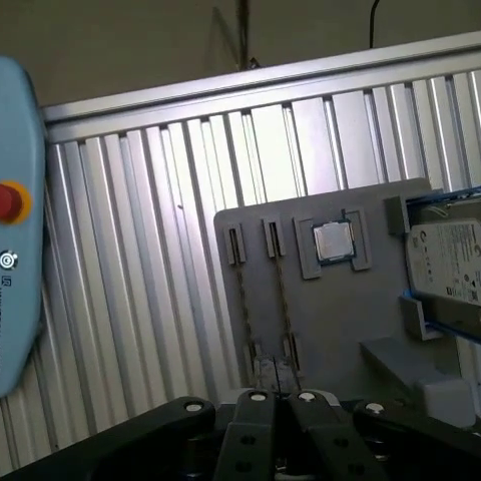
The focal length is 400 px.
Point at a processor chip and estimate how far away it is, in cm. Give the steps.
Pixel: (334, 235)
Edges: (331, 222), (337, 261)
Size in the image = sqrt((337 - 331)^2 + (261 - 222)^2) = 39 px
Actual size ≈ 3.6 cm
Depth = focal length * actual size / size in the image = 400 * 3.6 / 39 = 36.9 cm
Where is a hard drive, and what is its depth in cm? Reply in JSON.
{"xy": [480, 268], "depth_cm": 25.9}
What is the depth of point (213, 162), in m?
0.377
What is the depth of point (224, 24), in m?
1.081
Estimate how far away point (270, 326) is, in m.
0.372
